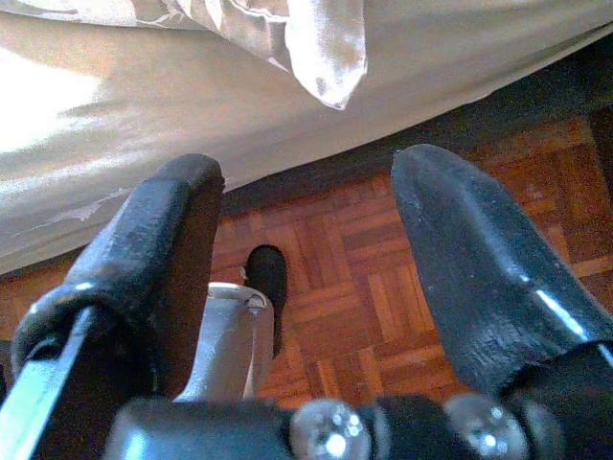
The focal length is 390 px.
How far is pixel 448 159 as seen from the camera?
0.079m

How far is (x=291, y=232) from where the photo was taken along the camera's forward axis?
69.9 centimetres

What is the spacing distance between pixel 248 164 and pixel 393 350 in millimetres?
529

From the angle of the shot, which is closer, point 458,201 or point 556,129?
point 458,201

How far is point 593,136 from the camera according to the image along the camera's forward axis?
2.086 feet

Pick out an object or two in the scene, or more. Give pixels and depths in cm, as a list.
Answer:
- wooden parquet floor (354, 288): 70.7 cm

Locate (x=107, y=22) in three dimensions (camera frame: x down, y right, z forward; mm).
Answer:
(-112, -109, 214)

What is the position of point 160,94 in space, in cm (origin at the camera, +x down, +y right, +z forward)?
(-7.8, -8.7, 23.3)

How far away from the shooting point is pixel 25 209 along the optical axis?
0.282m

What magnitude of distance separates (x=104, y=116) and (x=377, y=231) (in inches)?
20.82

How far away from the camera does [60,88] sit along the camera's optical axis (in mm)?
229

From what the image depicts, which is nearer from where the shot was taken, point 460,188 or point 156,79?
point 460,188

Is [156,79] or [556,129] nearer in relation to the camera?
[156,79]

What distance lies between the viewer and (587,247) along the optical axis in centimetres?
69.8

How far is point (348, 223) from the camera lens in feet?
2.279

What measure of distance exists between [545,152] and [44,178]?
74.3 centimetres

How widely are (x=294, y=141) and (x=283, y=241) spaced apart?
0.404 meters

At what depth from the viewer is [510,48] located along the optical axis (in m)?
0.280
